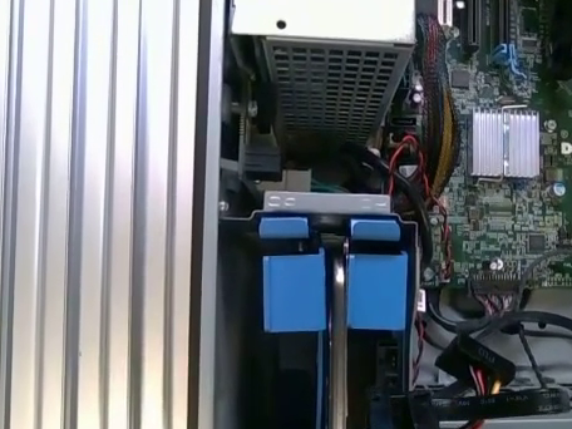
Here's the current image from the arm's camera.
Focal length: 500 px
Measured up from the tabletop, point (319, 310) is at 14.8 centimetres.
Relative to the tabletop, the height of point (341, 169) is 1.9 centimetres.
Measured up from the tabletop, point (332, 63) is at 14.1 centimetres.
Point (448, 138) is 7.7 centimetres above the tabletop.
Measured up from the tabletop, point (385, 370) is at 14.4 centimetres.
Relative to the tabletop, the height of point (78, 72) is 0.0 centimetres.
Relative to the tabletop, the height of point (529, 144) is 2.0 centimetres.
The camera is 32.1 centimetres above the tabletop.
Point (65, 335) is 0.0 centimetres above the tabletop.
